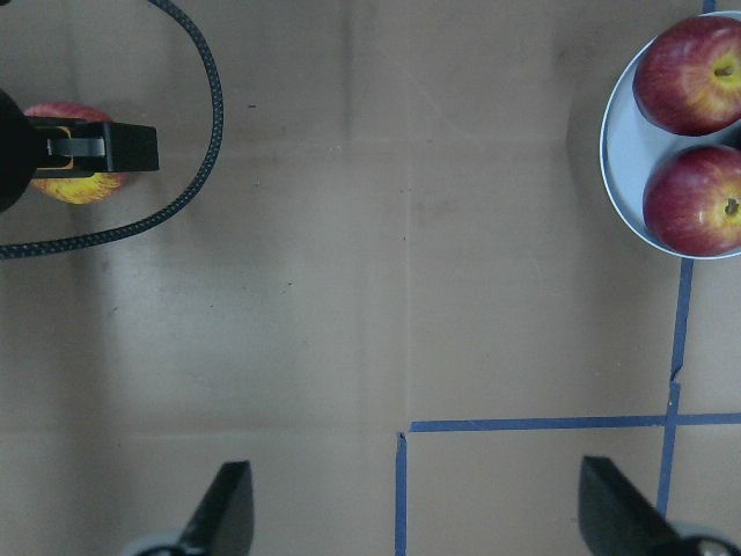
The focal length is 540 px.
Relative to the apple at (688, 72), is a leftward gripper move in the camera view a move toward or away from it?
away from

Would turning the camera to the left make the apple at (688, 72) drift toward the edge of the frame?
yes

